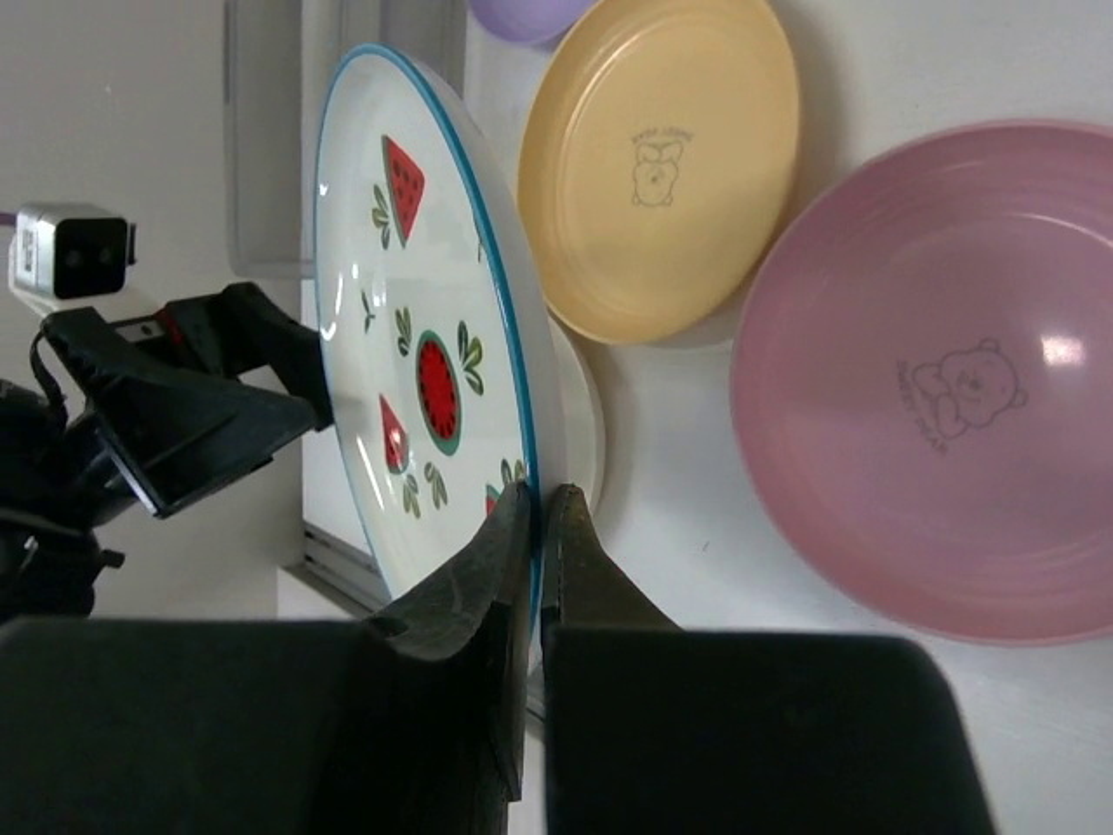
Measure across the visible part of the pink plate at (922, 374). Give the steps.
Real size ≈ 19.7 cm
Edge pixels: (922, 141), (922, 627)
Apparent size = 627 - 141 = 486 px
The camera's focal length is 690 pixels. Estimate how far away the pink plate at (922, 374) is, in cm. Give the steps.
Distance = focal length × real size / apparent size = 690 × 19.7 / 486 = 28.0 cm
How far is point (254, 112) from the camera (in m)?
0.664
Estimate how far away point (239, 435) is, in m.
0.302
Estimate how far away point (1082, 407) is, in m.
0.250
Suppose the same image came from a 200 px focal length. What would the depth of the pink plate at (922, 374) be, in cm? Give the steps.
Distance = focal length × real size / apparent size = 200 × 19.7 / 486 = 8.1 cm
